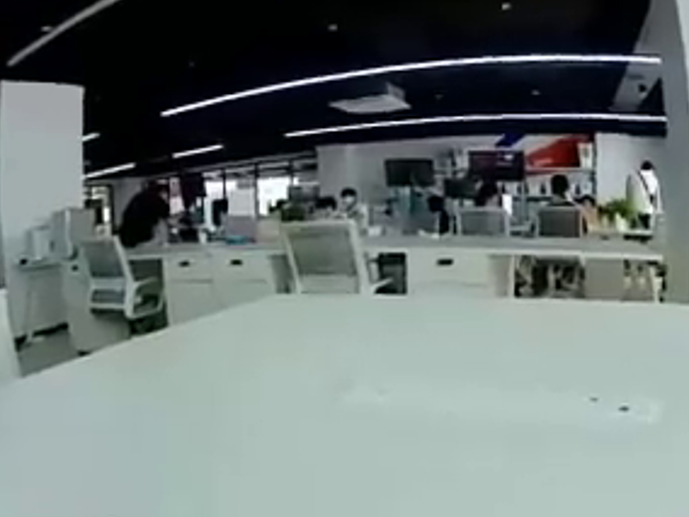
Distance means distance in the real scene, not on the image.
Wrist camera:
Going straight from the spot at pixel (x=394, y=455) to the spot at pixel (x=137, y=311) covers 3.4m.
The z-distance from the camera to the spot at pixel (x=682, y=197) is 2.6m.
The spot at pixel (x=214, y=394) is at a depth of 0.5m.
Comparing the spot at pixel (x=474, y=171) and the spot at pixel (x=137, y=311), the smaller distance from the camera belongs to the spot at pixel (x=137, y=311).
